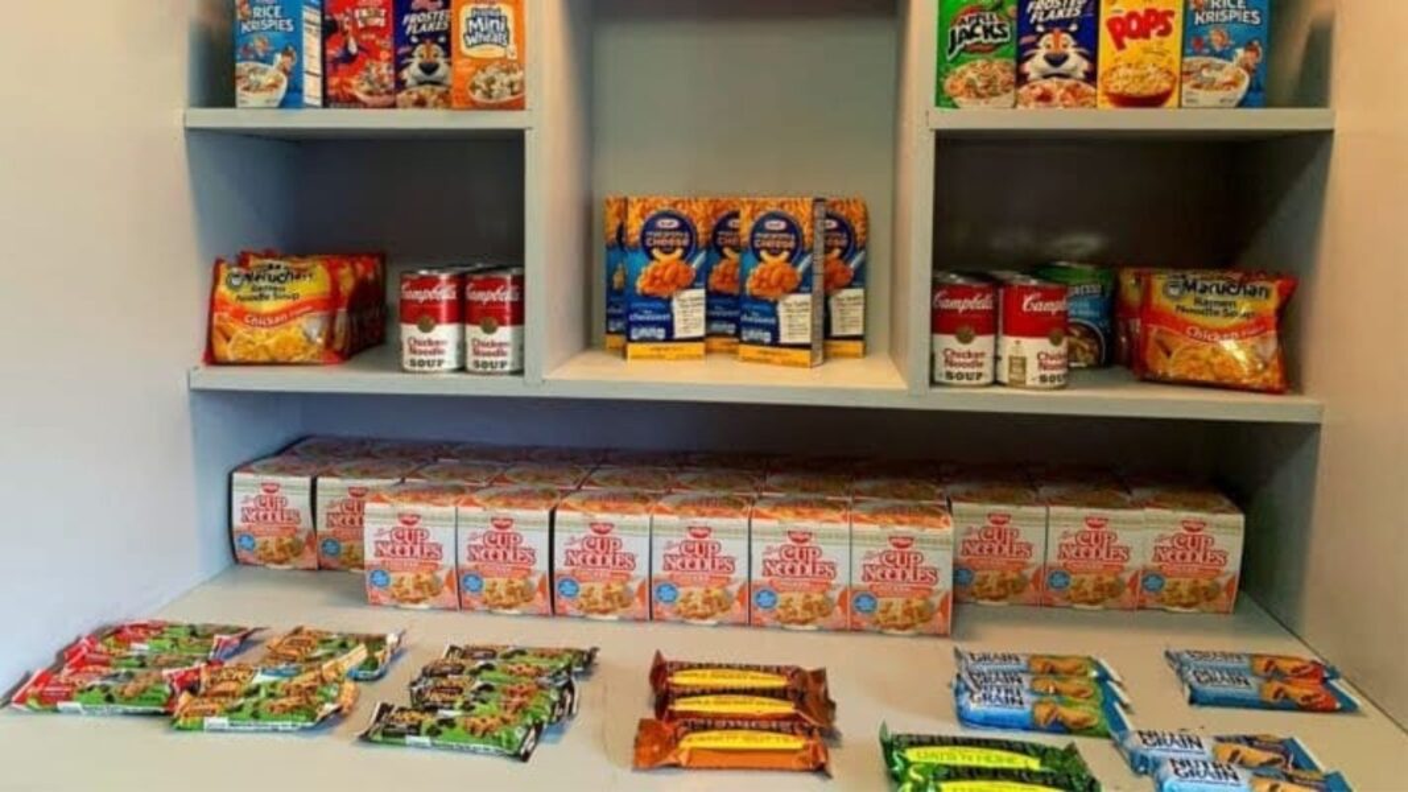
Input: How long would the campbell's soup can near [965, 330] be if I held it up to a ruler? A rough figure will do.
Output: 0.1 m
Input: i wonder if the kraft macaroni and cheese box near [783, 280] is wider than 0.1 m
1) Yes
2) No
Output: 2)
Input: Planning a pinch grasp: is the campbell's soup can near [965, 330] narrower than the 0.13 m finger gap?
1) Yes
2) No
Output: 1)
